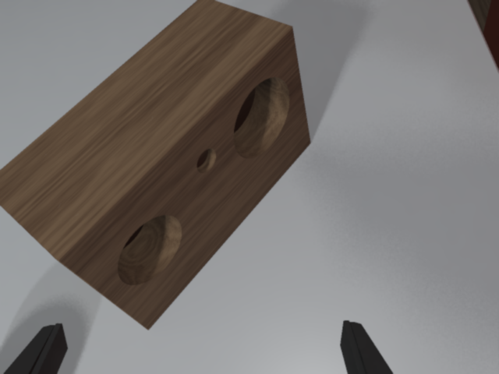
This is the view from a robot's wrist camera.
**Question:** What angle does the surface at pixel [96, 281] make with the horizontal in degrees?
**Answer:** 90 degrees

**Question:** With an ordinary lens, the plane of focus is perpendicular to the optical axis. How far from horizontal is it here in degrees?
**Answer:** 36 degrees

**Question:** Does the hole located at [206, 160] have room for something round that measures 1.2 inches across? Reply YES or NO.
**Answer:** NO

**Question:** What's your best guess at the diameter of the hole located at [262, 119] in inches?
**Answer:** 1.9 inches

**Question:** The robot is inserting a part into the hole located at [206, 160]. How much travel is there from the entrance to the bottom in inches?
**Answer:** 0.2 inches

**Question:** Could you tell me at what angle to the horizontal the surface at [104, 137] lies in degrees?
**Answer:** 0 degrees

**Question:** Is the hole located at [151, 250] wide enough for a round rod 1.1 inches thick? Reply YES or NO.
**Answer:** YES

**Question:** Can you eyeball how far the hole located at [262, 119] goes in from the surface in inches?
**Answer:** 1.0 inches

